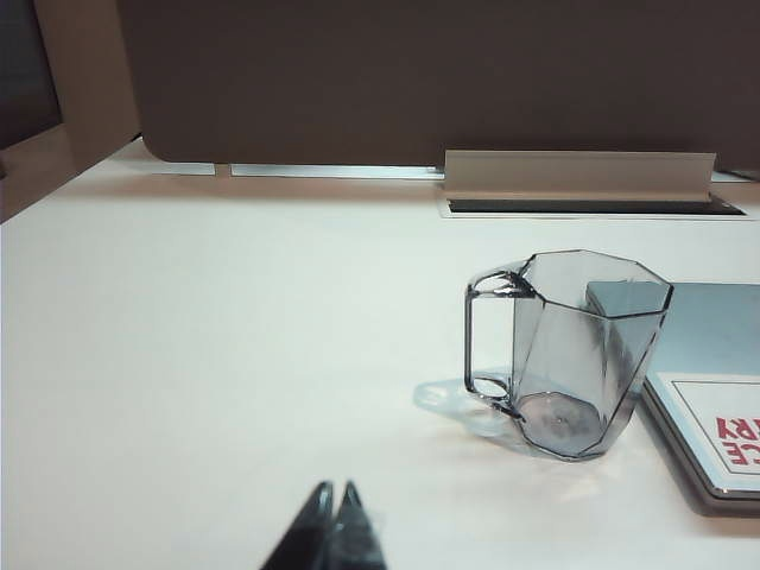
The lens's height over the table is 0.238 m.
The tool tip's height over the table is 0.159 m.
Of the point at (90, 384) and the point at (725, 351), the point at (90, 384) is lower.
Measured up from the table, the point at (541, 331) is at 0.084 m.
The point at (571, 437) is 0.017 m above the table.
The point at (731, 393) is 0.020 m above the table.
